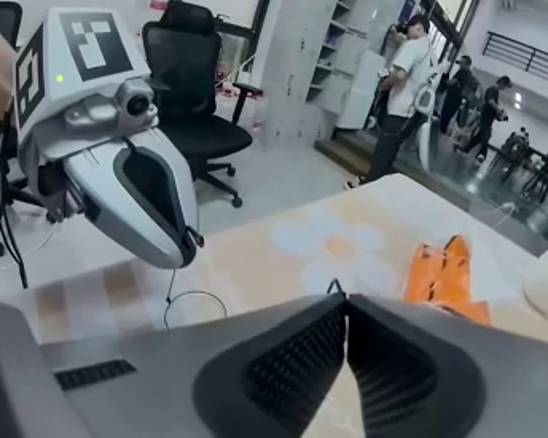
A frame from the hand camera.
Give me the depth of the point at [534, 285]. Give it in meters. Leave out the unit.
0.242

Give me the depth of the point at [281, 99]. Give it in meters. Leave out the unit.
2.053

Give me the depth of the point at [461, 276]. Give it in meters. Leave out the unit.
0.192

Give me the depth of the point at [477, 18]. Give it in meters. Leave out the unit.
2.463

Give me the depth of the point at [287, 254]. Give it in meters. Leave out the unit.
0.307

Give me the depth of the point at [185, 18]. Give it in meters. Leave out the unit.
1.166

